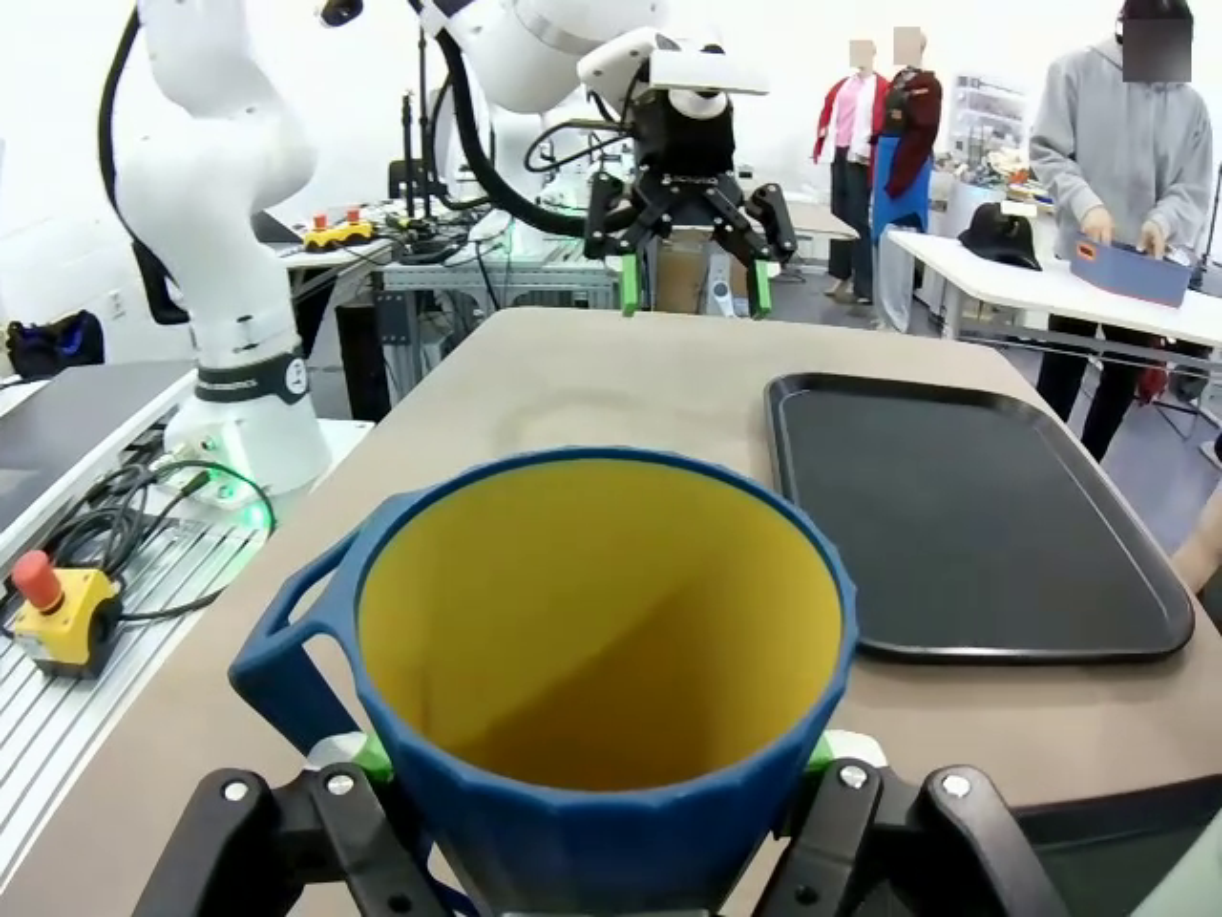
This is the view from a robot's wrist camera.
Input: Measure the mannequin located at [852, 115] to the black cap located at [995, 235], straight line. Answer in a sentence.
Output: The distance separating the mannequin located at [852, 115] and the black cap located at [995, 235] is roughly 111.2 inches.
